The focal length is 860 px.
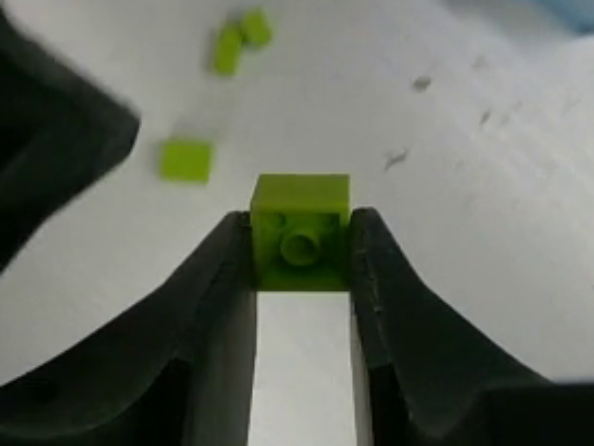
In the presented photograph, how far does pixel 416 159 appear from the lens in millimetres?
290

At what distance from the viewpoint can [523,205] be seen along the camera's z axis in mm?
294

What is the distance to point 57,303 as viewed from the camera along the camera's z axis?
291 millimetres

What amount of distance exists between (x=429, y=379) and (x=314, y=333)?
219 millimetres

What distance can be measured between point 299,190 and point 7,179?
4.7cm

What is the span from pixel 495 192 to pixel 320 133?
6.3cm

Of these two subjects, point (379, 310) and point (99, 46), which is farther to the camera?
point (99, 46)

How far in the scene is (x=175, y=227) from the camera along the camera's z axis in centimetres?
28.9

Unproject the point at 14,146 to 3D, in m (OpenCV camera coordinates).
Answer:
(-0.045, -0.012, 0.138)

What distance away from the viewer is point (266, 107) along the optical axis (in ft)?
0.94

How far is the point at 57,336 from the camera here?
0.29 metres

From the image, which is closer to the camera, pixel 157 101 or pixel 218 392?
pixel 218 392

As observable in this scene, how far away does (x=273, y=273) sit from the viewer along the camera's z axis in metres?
0.14

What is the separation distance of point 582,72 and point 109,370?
24.4cm

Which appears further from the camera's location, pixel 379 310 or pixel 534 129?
pixel 534 129

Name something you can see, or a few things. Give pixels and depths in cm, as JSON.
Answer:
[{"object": "lime brick", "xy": [303, 229], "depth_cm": 13.7}]

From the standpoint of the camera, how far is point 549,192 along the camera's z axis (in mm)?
293

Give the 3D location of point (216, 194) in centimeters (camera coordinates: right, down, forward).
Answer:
(-2.6, -1.0, 28.8)
